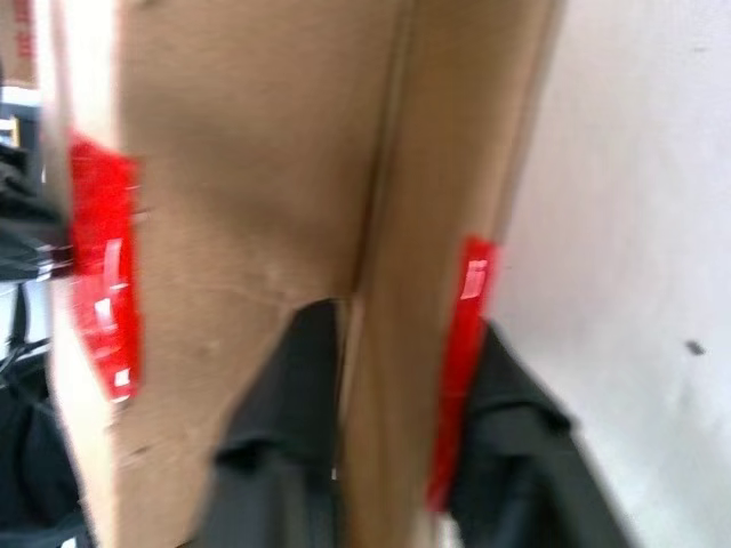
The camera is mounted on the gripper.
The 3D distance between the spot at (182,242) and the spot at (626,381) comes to 9 cm.
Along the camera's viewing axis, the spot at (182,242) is 7 cm out.
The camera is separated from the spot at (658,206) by 8 cm.
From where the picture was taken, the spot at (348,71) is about 8 cm away.
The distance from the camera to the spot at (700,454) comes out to 8 cm.
